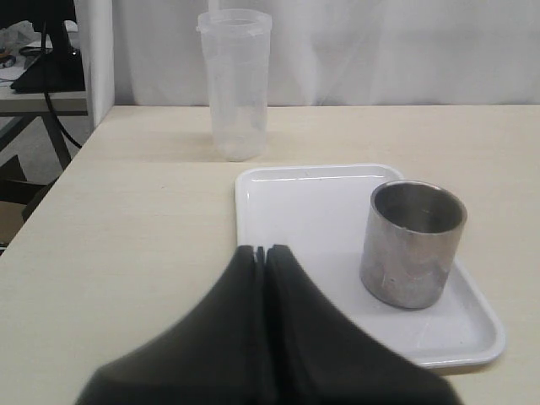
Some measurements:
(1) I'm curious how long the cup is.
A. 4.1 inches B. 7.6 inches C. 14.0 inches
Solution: A
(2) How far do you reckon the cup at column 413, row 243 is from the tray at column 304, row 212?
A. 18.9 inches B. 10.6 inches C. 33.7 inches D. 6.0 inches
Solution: D
